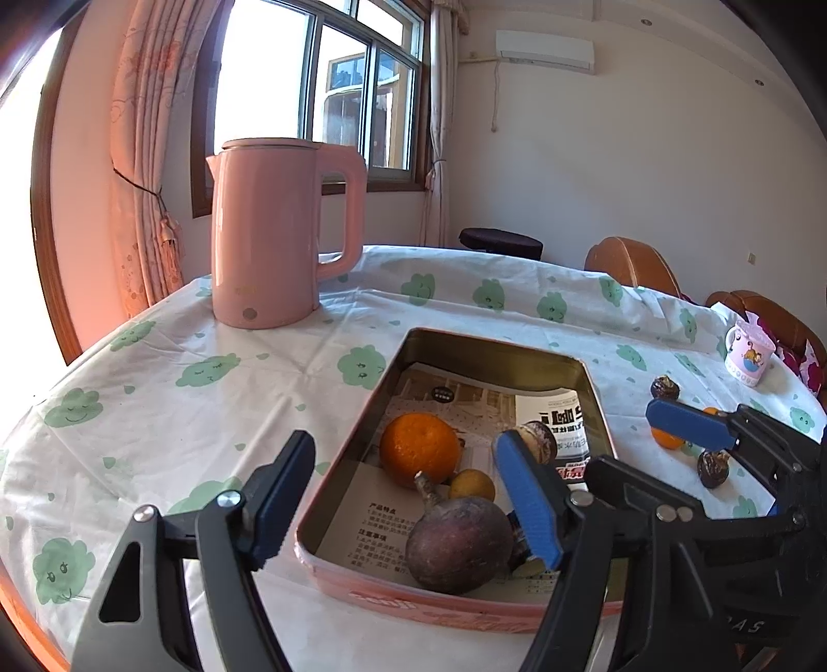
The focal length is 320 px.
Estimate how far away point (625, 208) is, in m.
1.819
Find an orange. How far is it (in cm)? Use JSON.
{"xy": [417, 442], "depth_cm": 16.5}
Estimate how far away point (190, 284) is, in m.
0.402
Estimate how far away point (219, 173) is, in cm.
25.4
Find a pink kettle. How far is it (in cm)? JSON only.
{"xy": [268, 271], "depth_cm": 31.4}
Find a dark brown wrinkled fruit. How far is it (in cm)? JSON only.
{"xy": [460, 544], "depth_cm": 10.4}
